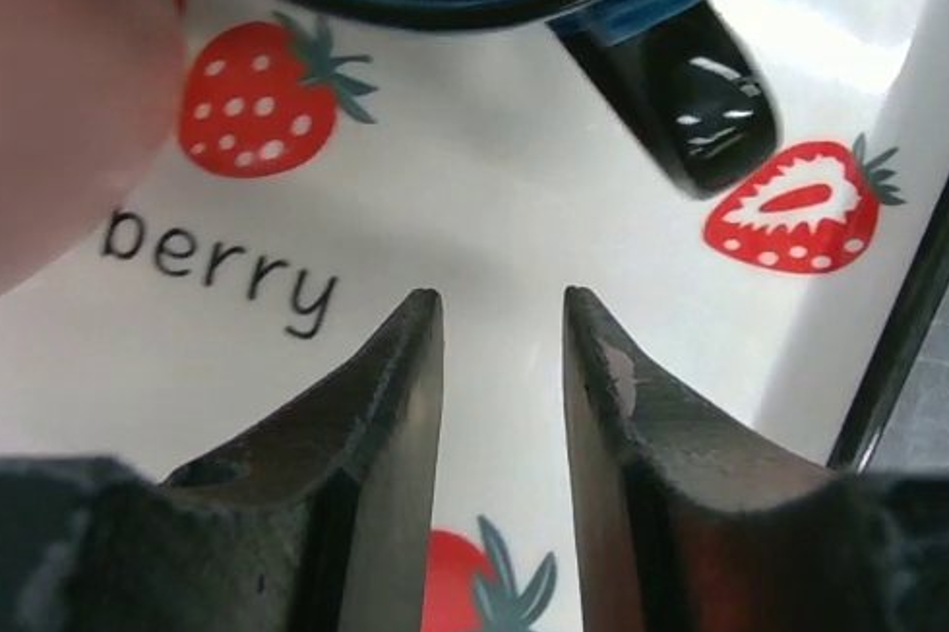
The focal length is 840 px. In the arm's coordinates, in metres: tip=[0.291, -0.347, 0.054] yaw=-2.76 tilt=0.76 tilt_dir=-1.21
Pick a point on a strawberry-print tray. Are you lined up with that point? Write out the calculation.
Strawberry-print tray: at (444, 171)
Spot straight below the gripper: (498, 265)
Gap right in the picture: about -0.012 m
Gap up in the picture: about 0.021 m
Picture right, in the arm's axes = (cos(yaw), sin(yaw)) = (cos(-2.76), sin(-2.76)) = (-0.928, -0.372)
Picture up, in the arm's axes = (-sin(yaw), cos(yaw)) = (0.372, -0.928)
Move = gap right * picture right + gap up * picture up = -0.012 * (-0.928, -0.372) + 0.021 * (0.372, -0.928) = (0.019, -0.015) m
Target = tip + move = (0.291, -0.347) + (0.019, -0.015) = (0.310, -0.362) m
Length of the move = sqrt(0.019^2 + (-0.015)^2) = 0.024 m
Lined up (within 0.02 m)? 0.024 >= 0.02, so no
